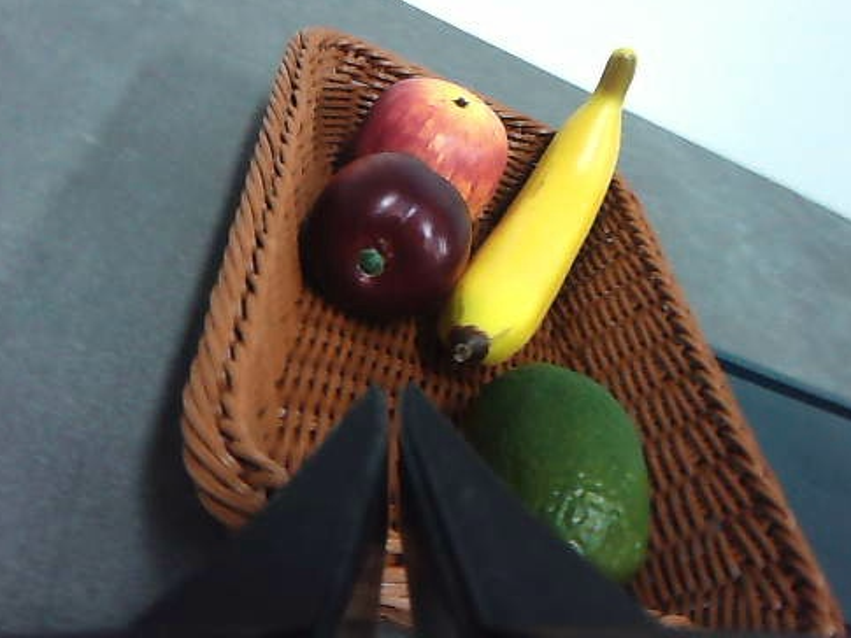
I want to know how far the dark purple round fruit at (385, 237) is from the avocado at (572, 463). Answer: 10.4 cm.
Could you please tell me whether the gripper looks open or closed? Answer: The gripper looks nearly closed, with only a narrow gap between its fingertips.
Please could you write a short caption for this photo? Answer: A robot gripper hovers over a woven basket of colourful fruit.
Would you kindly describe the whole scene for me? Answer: A brown woven basket sits on a grey surface, holding a yellow banana, a dark purple round fruit, a red and yellow fruit, and a green avocado-like fruit. Two dark, pointed gripper fingers reach in from the bottom of the view. A bright white area fills the top right corner.
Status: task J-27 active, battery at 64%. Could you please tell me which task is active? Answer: Task J-27.
gripper aperture needed for the dark purple round fruit at (385, 237)? Answer: 6.2 cm.
